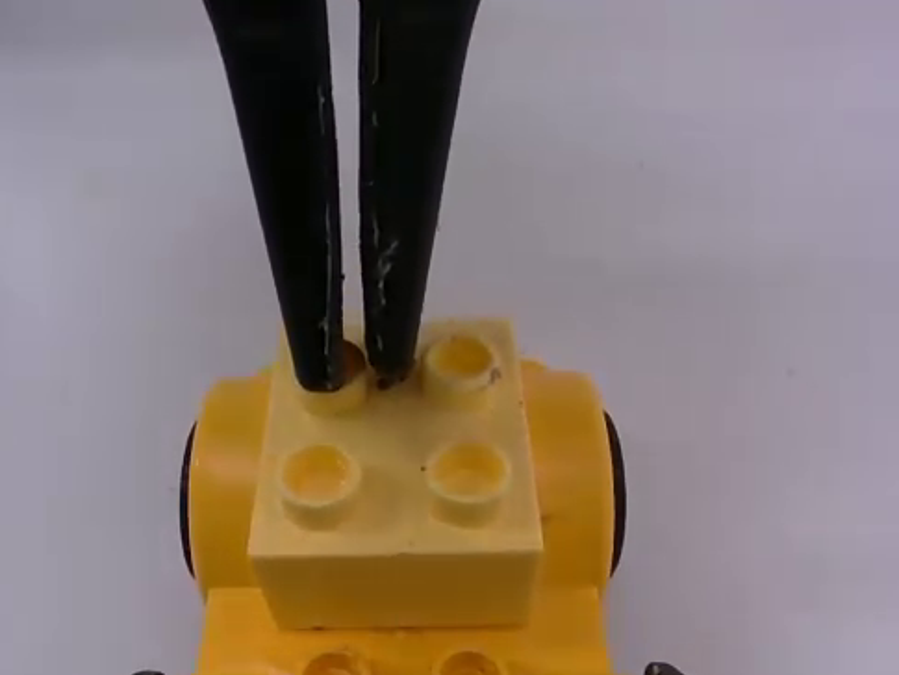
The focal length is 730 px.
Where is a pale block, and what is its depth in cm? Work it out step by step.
Pixel: (399, 577)
Edge pixels: (258, 480), (532, 471)
Apparent span = √((532 − 258)² + (480 − 471)²) = 274 px
True span ≈ 3.2 cm
Distance from the camera = focal length × true span / apparent span = 730 × 3.2 / 274 = 8.5 cm
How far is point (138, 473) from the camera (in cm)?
13.4
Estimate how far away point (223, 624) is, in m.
0.093
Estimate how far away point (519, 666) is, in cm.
8.8
